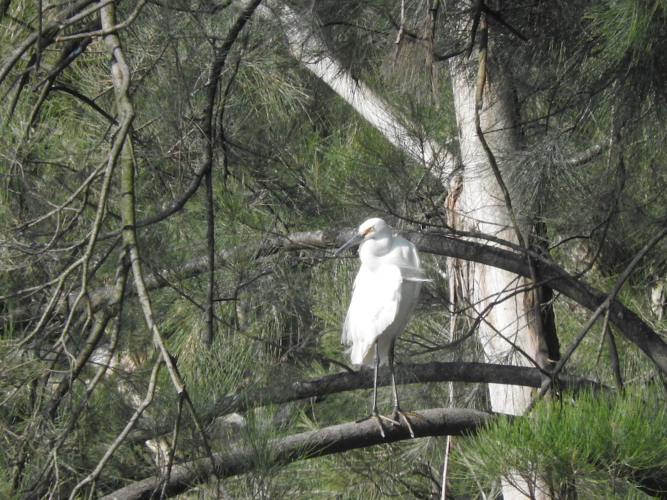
Depth estimate for the white egret, please. I need it in feet. Just the number.

7.8

